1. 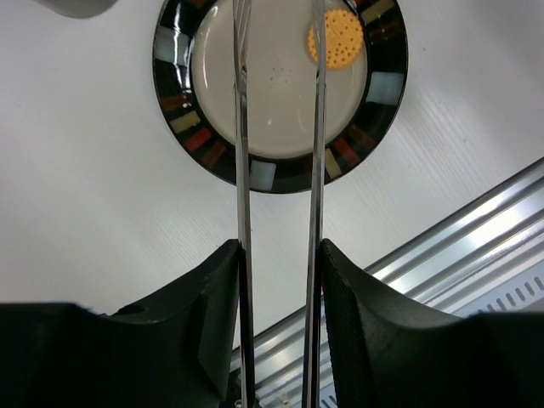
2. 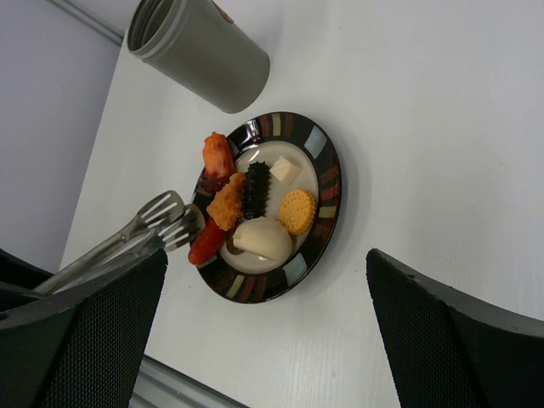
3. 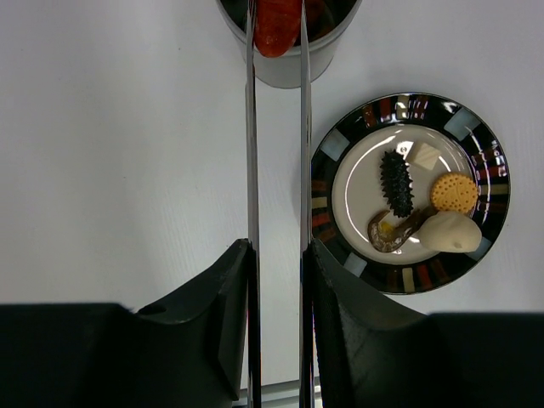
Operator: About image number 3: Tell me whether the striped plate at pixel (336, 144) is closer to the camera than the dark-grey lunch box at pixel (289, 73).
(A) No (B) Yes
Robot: A
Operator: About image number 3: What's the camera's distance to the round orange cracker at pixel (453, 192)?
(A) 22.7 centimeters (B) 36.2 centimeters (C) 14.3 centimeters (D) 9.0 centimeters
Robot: B
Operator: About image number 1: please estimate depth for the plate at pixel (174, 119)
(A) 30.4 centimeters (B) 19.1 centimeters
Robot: A
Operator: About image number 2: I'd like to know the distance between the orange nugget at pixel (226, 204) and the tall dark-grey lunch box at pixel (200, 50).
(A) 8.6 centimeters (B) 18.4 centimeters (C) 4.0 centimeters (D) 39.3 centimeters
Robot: B
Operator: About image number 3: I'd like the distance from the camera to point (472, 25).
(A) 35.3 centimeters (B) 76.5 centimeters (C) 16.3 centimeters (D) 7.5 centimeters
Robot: A
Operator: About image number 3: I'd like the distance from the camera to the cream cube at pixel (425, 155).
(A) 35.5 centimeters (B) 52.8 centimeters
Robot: A
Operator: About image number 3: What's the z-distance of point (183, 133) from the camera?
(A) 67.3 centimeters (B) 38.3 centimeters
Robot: B
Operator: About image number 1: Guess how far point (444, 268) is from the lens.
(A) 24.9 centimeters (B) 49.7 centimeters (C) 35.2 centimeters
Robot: C
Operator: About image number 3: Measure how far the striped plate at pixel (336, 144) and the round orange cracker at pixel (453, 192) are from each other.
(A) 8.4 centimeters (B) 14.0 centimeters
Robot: B
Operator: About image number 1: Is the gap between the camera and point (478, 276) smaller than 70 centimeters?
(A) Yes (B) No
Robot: A
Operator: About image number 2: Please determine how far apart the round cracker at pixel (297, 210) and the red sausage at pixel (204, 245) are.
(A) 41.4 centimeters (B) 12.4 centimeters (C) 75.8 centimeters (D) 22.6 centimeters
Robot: B
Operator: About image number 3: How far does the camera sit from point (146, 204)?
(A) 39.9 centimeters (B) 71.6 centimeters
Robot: A
